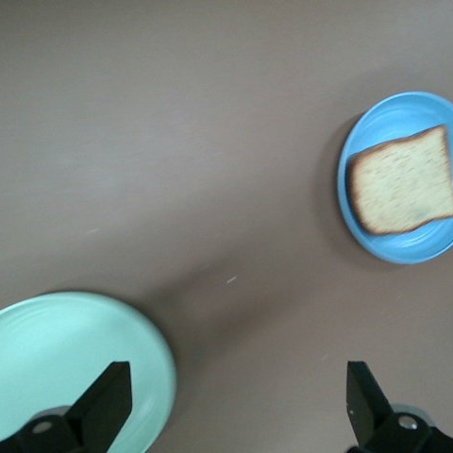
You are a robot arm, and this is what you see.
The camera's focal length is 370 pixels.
Input: Estimate the distance from the fingertips to the blue plate at pixel <396, 119>. (Unit: cm) Digits only.
Output: 37.0
Input: How far should the hand move laterally to line up with the mint-green plate at pixel <53, 362>, in cm? Digits only. Positive means left.
Output: 19.5
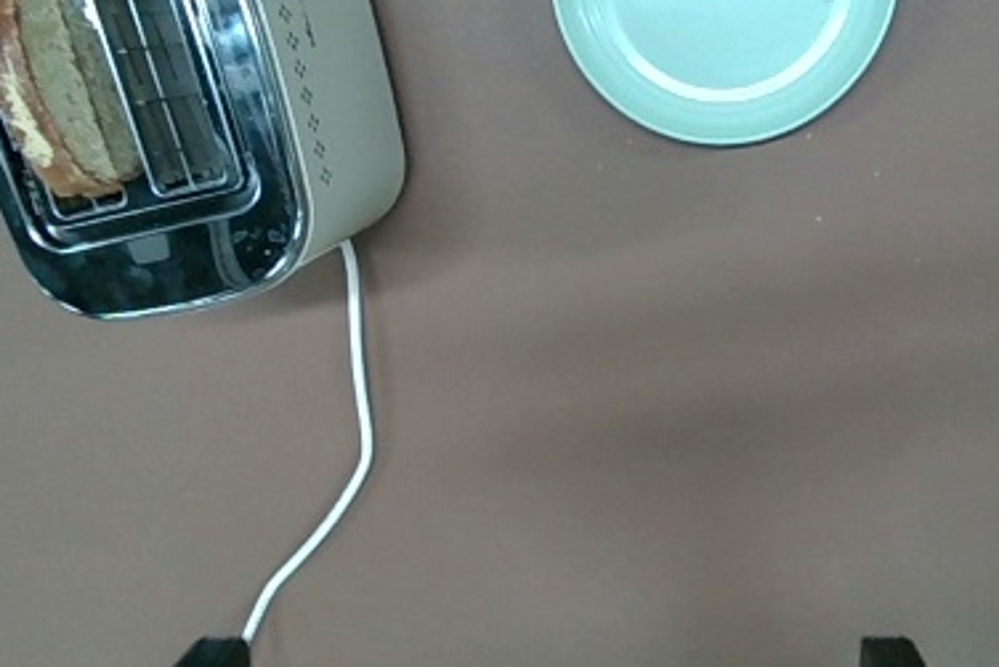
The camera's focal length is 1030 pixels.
Input: Estimate the distance from the fingertips to the toaster. (Unit: cm) Digits only.
Output: 41.6
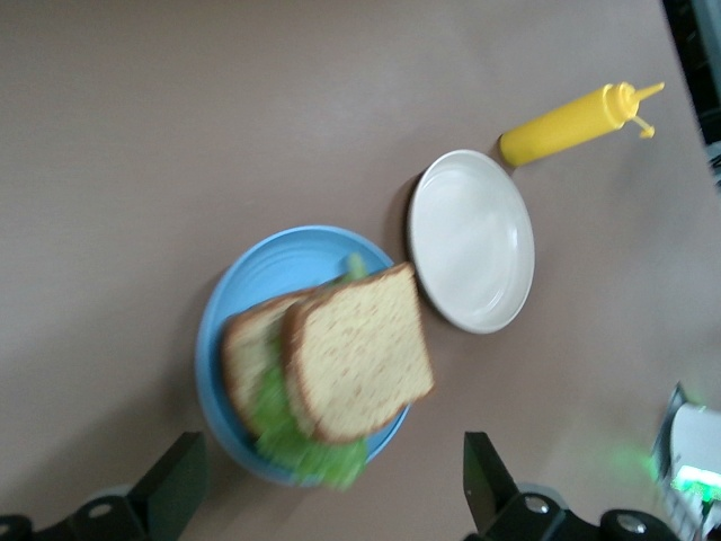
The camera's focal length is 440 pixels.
Input: Estimate the distance from the fingertips to the sandwich at pixel <361, 360>. (Unit: cm) Digits only.
Output: 15.3
